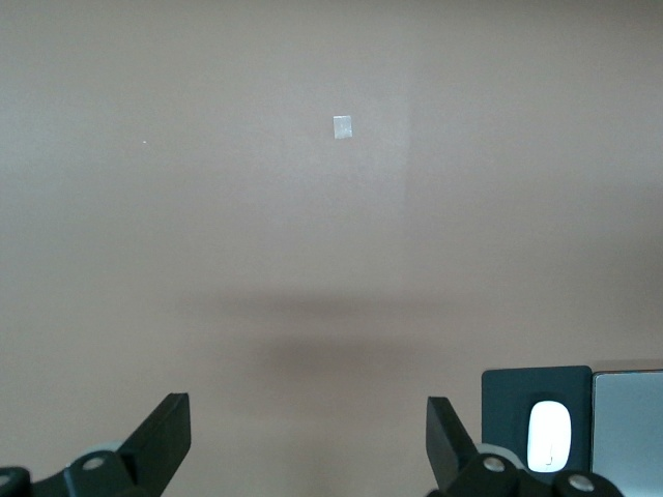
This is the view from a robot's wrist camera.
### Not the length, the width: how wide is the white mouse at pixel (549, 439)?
Roughly 59 mm.

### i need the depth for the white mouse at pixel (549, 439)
Roughly 584 mm.

